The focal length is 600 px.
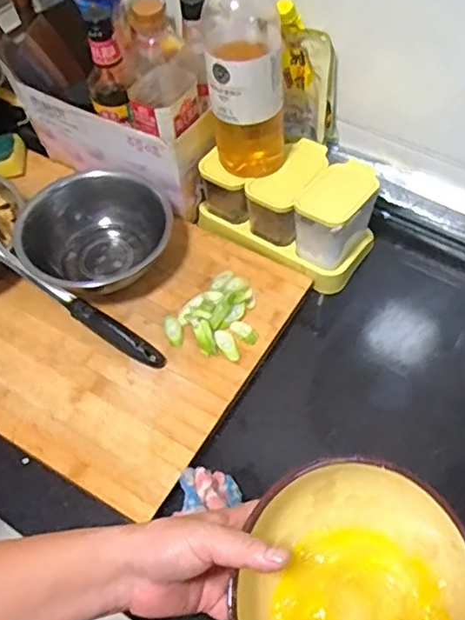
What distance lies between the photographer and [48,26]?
0.763 meters

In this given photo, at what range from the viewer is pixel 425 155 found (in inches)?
29.74

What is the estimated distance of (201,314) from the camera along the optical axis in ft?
2.219

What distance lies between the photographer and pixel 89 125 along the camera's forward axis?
2.389 feet

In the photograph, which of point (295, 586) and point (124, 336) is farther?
point (124, 336)

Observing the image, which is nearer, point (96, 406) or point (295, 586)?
point (295, 586)

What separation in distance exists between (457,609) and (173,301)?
1.434 ft

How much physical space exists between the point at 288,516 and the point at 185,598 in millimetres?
92

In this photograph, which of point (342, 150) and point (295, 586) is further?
point (342, 150)

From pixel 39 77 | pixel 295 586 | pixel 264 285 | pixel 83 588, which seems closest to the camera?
pixel 83 588

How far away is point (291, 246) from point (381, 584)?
0.408m

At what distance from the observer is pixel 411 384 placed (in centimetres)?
66.5

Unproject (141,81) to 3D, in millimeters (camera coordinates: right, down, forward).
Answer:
(-104, -264, 695)

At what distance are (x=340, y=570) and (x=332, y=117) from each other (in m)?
0.528

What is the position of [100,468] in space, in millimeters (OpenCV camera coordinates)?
(-129, 156, 597)

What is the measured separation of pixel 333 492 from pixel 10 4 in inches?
26.54

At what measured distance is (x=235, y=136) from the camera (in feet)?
2.276

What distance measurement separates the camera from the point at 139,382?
65.3 centimetres

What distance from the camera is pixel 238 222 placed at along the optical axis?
2.545 ft

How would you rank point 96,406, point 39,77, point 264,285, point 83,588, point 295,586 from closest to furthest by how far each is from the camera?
point 83,588 < point 295,586 < point 96,406 < point 264,285 < point 39,77

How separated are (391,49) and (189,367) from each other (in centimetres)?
49.9

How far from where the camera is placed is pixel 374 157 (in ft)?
2.523

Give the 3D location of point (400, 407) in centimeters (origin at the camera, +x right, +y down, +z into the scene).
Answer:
(18.6, 10.8, 65.0)
